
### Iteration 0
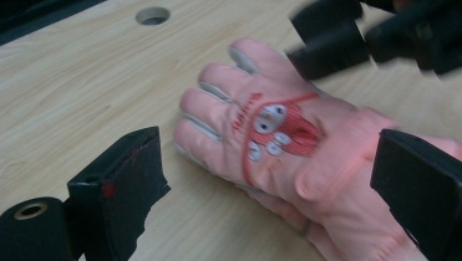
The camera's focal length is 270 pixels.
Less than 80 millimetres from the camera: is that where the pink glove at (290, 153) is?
no

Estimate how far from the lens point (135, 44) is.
361 millimetres

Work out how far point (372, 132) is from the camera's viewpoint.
149 millimetres


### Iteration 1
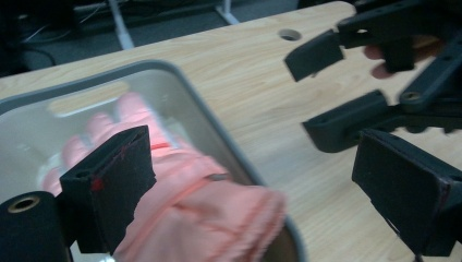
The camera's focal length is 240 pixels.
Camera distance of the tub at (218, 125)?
217 millimetres

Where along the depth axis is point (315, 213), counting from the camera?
261 millimetres

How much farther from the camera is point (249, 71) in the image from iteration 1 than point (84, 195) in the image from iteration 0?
350 millimetres

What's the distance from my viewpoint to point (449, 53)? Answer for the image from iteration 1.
105 millimetres

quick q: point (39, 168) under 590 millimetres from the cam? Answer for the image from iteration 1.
yes

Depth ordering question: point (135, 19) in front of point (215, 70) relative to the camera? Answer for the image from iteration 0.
no

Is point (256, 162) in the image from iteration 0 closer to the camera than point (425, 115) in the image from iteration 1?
no

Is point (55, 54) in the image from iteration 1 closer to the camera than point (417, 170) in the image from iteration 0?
no

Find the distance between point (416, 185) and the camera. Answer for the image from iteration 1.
66 millimetres

